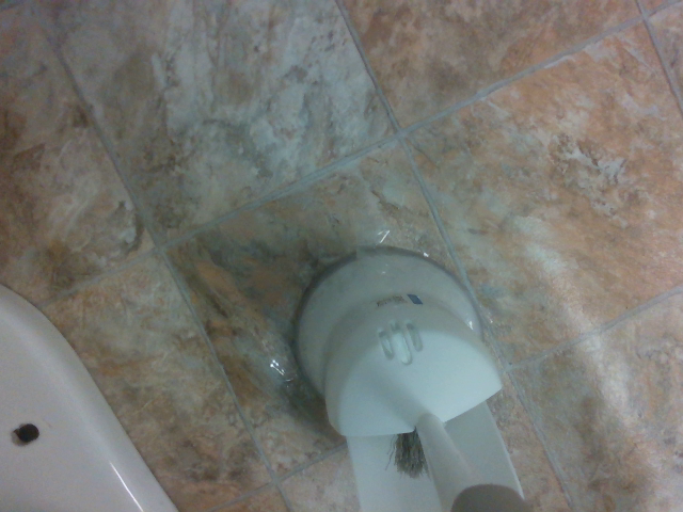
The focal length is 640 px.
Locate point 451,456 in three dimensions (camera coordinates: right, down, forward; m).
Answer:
(0.045, 0.081, 0.264)

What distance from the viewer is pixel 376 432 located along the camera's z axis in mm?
321

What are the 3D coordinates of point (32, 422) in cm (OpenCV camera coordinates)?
(-22.3, 12.0, 47.2)

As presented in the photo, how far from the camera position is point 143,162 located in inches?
18.56

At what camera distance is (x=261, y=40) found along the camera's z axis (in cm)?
46.4

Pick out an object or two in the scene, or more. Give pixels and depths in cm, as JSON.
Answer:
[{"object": "floor", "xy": [511, 159], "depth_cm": 47.7}]

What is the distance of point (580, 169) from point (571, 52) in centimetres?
8.4

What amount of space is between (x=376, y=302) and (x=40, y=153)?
0.268m

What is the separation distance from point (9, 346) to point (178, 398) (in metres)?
0.124

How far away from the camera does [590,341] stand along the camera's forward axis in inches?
19.39

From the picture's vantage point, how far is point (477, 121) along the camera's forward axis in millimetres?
473

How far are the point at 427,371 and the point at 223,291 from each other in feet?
0.700

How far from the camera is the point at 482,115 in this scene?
0.473 meters

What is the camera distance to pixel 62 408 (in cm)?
47.0

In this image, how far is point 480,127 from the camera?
0.474 metres
